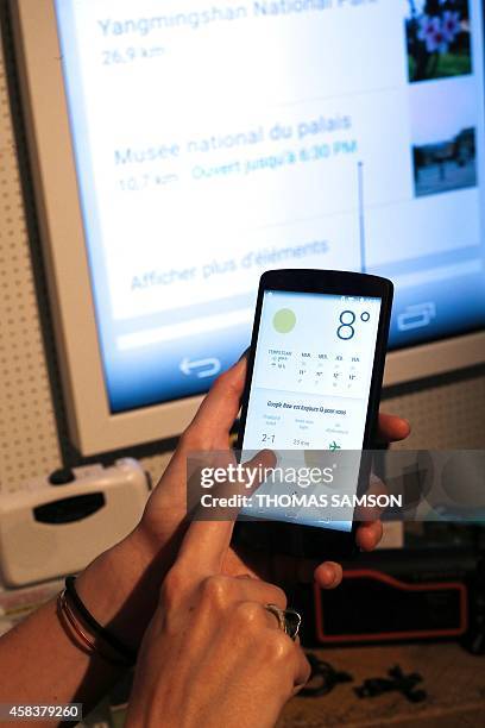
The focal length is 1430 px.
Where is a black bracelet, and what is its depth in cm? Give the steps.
Pixel: (95, 625)
Edges: (65, 577), (133, 664)
Size in the image = √((133 - 65)² + (664 - 577)²) = 110 px
Actual size ≈ 5.2 cm
Depth = focal length × actual size / size in the image = 1430 × 5.2 / 110 = 67.6 cm
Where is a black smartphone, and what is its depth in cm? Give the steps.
Pixel: (313, 394)
Edges: (289, 553), (329, 270)
Size in the image = √((329 - 289)² + (553 - 270)²) = 286 px
Actual size ≈ 13.7 cm
Depth = focal length × actual size / size in the image = 1430 × 13.7 / 286 = 68.5 cm
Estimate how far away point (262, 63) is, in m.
0.854
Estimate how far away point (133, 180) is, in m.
0.837
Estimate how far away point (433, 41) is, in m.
0.909
